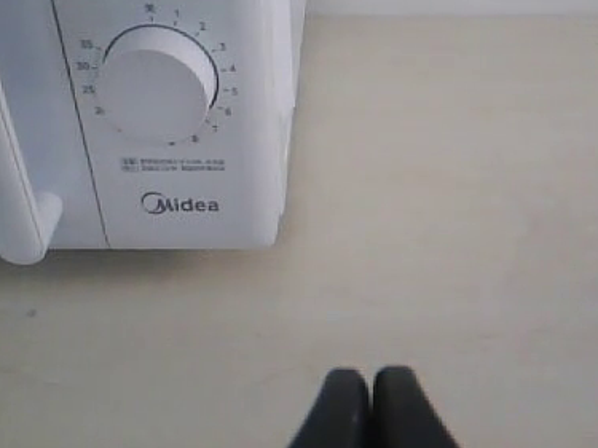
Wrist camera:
### Would you say the point at (56, 408) sits under 0.5 meters away from the camera? (yes/no)
Yes.

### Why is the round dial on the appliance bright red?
The round dial isn't red; it's white.

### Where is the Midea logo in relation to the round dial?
Below the dial

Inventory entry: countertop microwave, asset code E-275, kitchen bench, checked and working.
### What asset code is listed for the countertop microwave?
The asset code listed for the countertop microwave is E-275.

### From the camera, how far is the handle near (19, 239)?
0.352 meters.

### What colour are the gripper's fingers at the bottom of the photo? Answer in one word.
Black

### Camera-wise, the point at (440, 437) or the point at (291, 420), which is closer?
The point at (440, 437).

### How far away from the viewer does the point at (257, 243) sit?
0.390 meters.

